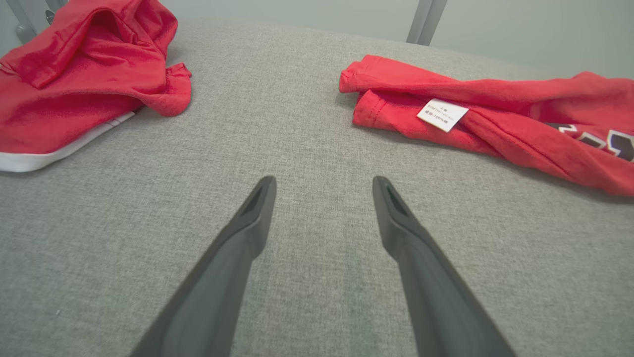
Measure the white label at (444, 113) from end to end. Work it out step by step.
True size ≈ 2.5 cm
Opposite edges: (426, 104), (458, 120)
Size in pixels = √((458 - 426)² + (120 - 104)²) = 36 px
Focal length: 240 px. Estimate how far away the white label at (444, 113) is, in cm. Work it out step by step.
Distance = focal length · true size / size in pixels = 240 · 2.5 / 36 = 16.7 cm
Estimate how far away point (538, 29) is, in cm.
59.4
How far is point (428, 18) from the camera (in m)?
0.61
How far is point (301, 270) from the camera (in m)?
0.13
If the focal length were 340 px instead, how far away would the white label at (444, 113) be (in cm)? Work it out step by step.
Distance = focal length · true size / size in pixels = 340 · 2.5 / 36 = 23.6 cm
